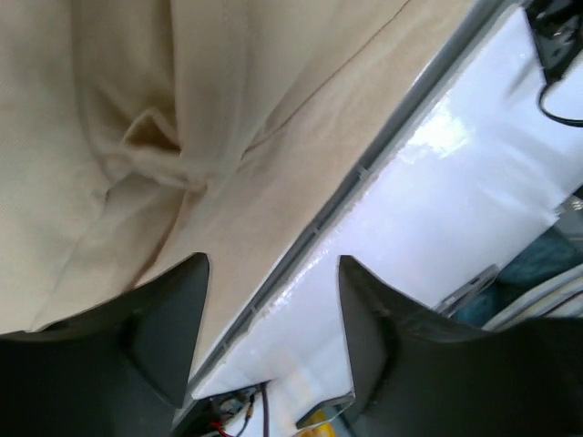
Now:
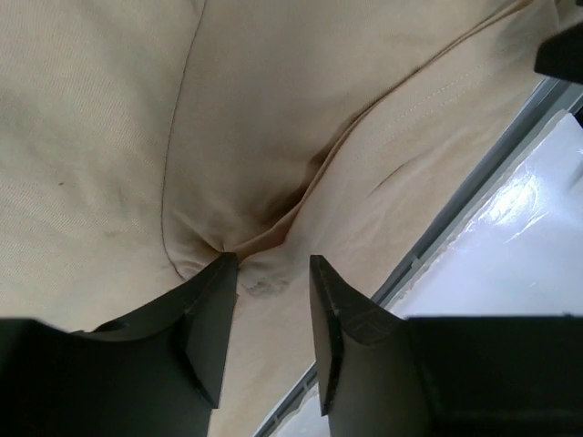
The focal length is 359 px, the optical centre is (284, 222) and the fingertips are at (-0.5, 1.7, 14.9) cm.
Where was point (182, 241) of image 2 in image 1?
[107, 121]
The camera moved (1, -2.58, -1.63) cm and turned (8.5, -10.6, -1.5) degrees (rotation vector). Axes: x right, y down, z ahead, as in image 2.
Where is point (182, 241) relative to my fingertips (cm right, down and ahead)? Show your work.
Same point in image 1: (107, 121)
Lens distortion: small
Without the rotation = (107, 121) rotated by (-8.5, 10.6, 1.5) degrees = (189, 178)
Shift in y = 178 - 241 = -63 px
Pixels from centre = 178 - 222 = -44 px
Depth = (focal length * move down - pixels from centre * move ahead) / shift = (359 * (-2.58) - (-44) * (-1.63)) / (-63) = (-926.22 - 71.72) / (-63) = -997.94 / (-63) = 15.8 cm
Right of the camera = (x - centre x) * depth / focal length = (182 - 284) * 15.8 / 359 = -4.5 cm
Down from the camera = (y - centre y) * depth / focal length = (241 - 222) * 15.8 / 359 = 0.8 cm
Offset = (right, down, depth) - fingertips = (-4.5, 0.8, 15.8) - (-0.5, 1.7, 14.9) = (-4.0, -0.9, 0.9) cm
If I closed now, would that point be between the fingertips? maybe
